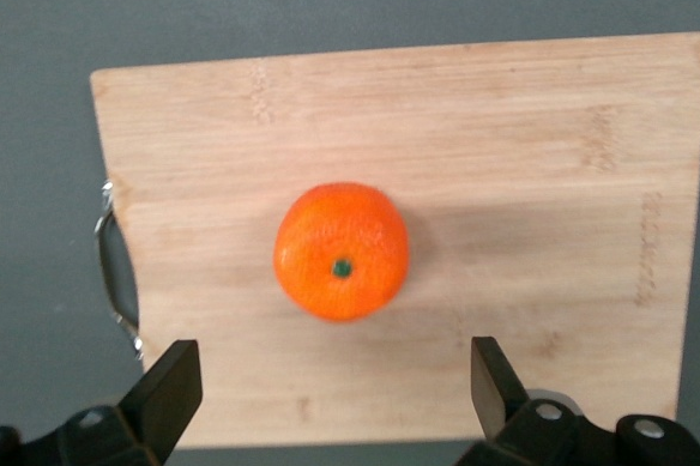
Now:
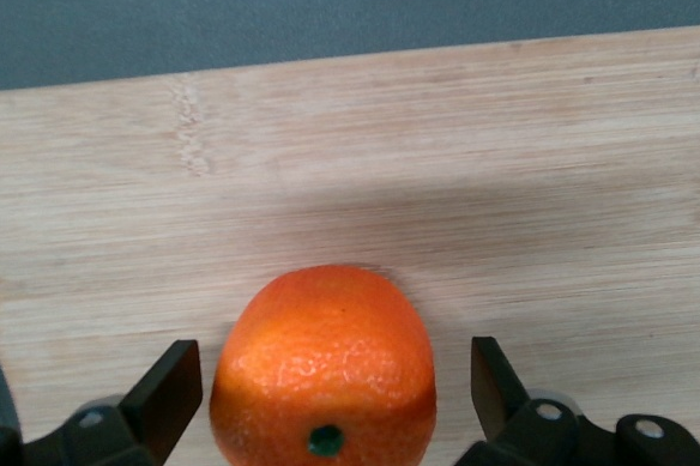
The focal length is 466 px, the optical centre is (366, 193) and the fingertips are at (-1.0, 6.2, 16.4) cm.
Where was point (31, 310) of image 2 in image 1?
[150, 210]
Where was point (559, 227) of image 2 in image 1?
[493, 164]
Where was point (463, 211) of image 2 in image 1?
[431, 152]
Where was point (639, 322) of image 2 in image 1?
[545, 231]
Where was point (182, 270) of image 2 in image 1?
[249, 185]
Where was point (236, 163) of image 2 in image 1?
[288, 116]
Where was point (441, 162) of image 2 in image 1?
[418, 120]
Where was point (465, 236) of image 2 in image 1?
[432, 169]
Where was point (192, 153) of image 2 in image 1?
[260, 109]
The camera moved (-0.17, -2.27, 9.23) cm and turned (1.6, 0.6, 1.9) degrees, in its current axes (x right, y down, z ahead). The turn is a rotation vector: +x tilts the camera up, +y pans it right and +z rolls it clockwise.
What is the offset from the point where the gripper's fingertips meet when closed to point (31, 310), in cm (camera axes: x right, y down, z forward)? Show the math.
In image 1: (150, 210)
Lens distortion: small
Corrected for the turn = (150, 210) rotated by (-1.6, -0.6, -1.9) degrees = (145, 230)
Parallax in x = 145 - 31 = 114 px
Pixels from centre = 145 - 366 = -221 px
Depth = (focal length * move right - pixels from centre * move ahead) / parallax = (466 * (-0.17) - (-221) * 9.23) / 114 = (-79.22 - (-2039.83)) / 114 = 1960.61 / 114 = 17.2 cm
Right of the camera ~ -12.5 cm
Down from the camera ~ 4.4 cm
Offset = (right, down, depth) - fingertips = (-12.5, 4.4, 17.2) - (-1.0, 6.2, 16.4) = (-11.5, -1.8, 0.8) cm
Between the fingers? no
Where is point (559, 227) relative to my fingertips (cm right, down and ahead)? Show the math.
In image 1: (493, 164)
Lens distortion: small
Corrected for the turn = (493, 164) rotated by (-1.6, -0.6, -1.9) degrees = (487, 173)
Parallax in x = 487 - 559 = -72 px
Pixels from centre = 487 - 366 = 121 px
Depth = (focal length * move right - pixels from centre * move ahead) / parallax = (466 * (-0.17) - 121 * 9.23) / (-72) = (-79.22 - 1116.83) / (-72) = -1196.05 / (-72) = 16.6 cm
Right of the camera = (x - centre x) * depth / focal length = (559 - 366) * 16.6 / 466 = 6.9 cm
Down from the camera = (y - centre y) * depth / focal length = (227 - 193) * 16.6 / 466 = 1.2 cm
Offset = (right, down, depth) - fingertips = (6.9, 1.2, 16.6) - (-1.0, 6.2, 16.4) = (7.9, -5.0, 0.2) cm
Between the fingers? no
